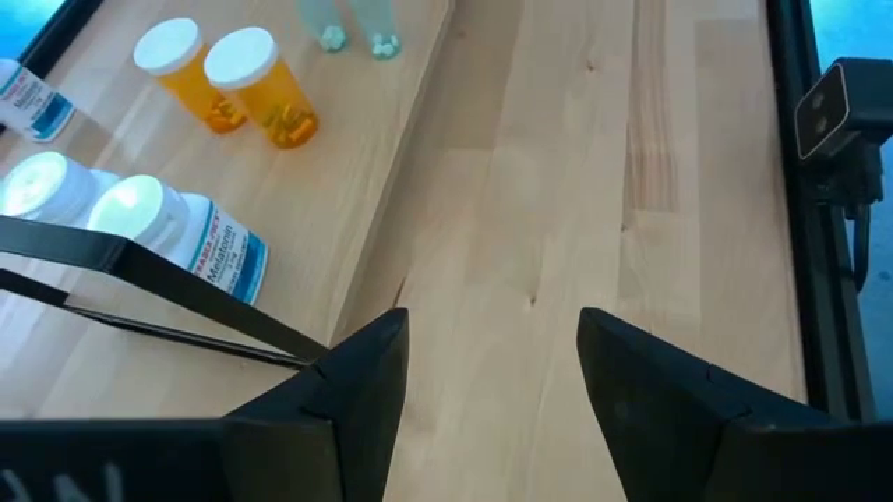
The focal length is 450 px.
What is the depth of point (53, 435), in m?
0.036
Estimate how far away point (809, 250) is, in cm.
26.3
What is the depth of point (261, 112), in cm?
28.7
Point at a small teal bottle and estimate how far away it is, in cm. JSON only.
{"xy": [385, 46], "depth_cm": 33.3}
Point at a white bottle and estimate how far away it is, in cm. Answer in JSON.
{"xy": [169, 221], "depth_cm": 20.5}
